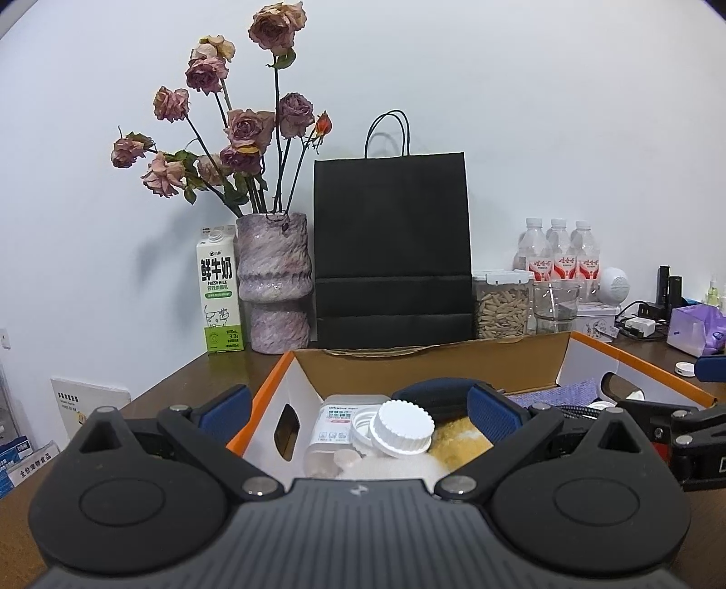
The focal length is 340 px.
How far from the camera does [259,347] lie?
590mm

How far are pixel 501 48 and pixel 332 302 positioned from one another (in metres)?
0.687

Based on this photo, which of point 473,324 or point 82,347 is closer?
point 473,324

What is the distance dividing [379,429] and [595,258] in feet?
2.089

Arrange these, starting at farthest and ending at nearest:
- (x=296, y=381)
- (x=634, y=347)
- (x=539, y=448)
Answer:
1. (x=634, y=347)
2. (x=296, y=381)
3. (x=539, y=448)

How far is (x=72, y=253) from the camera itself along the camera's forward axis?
71.1 centimetres

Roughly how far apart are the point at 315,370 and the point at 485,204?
48.6 centimetres

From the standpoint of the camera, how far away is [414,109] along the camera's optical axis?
60.5cm

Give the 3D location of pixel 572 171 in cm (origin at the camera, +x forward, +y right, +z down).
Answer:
(59.8, 46.6, -28.9)

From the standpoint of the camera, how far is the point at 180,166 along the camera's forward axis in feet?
1.499

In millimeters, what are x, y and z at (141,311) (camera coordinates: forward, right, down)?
(718, -544, 20)

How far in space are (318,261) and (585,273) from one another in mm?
527

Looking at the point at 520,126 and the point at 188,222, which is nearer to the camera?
the point at 520,126

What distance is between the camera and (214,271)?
58.2 cm

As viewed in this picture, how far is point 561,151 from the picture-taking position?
0.593 meters

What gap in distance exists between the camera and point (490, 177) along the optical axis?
61.8 centimetres

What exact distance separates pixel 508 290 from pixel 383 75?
1.650ft

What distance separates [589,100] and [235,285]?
899 millimetres

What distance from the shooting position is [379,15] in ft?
1.854

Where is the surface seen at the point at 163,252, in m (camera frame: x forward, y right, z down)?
(0.691, -0.460, -0.120)

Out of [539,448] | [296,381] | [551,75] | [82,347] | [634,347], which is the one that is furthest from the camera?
[82,347]

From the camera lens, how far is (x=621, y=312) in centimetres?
58.0

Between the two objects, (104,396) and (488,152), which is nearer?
(488,152)
